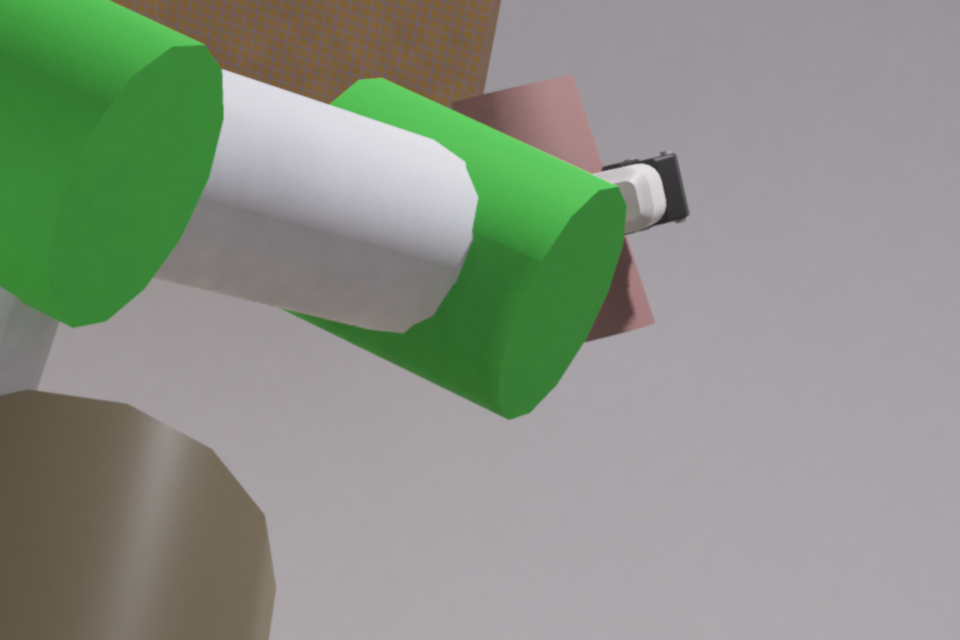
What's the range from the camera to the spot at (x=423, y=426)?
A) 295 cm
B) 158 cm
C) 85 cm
A)
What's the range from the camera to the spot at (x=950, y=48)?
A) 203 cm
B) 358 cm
B)
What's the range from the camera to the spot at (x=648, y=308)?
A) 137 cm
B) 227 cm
A)
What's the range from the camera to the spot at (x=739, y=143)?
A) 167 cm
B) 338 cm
B)
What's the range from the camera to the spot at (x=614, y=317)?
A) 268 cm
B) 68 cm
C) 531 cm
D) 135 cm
D)
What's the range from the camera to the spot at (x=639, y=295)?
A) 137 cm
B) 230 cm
A)
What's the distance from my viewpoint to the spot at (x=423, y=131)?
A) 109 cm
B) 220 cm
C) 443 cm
A)
